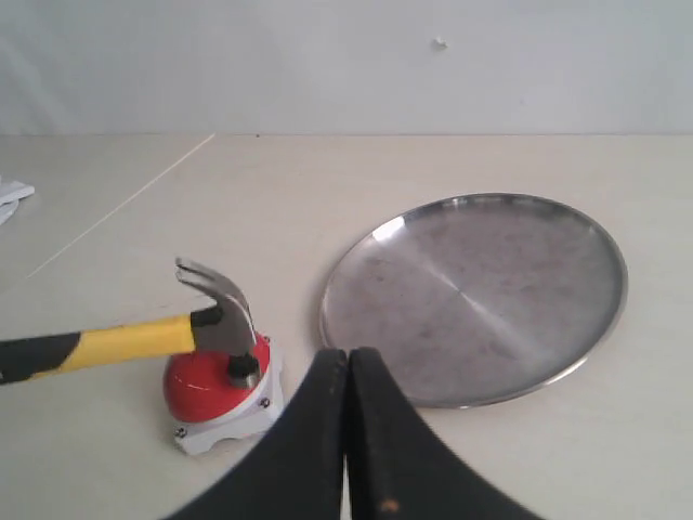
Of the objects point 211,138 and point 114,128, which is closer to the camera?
point 211,138

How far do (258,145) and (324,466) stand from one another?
84.2cm

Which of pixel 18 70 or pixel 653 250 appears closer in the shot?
pixel 653 250

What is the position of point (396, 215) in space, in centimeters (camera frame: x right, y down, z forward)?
(5.9, -2.9, 59.7)

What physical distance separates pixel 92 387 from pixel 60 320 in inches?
6.43

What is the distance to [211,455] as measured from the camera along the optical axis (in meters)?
0.424

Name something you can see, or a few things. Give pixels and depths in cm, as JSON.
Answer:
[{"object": "plate", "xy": [476, 286], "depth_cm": 46.5}, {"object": "button", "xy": [200, 391], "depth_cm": 39.2}]

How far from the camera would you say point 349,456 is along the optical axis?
0.345 ft

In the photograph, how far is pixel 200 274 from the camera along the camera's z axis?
0.348m

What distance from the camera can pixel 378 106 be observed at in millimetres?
728

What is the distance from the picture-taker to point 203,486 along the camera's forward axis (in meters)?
0.404

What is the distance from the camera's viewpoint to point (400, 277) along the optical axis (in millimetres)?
503

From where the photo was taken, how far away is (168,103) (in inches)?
39.25

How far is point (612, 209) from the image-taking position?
489mm

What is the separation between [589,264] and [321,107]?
47.7cm

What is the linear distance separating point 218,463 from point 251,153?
552 millimetres

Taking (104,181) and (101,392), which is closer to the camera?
(101,392)

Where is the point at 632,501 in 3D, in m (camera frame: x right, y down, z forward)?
(0.162, 0.146, 0.302)
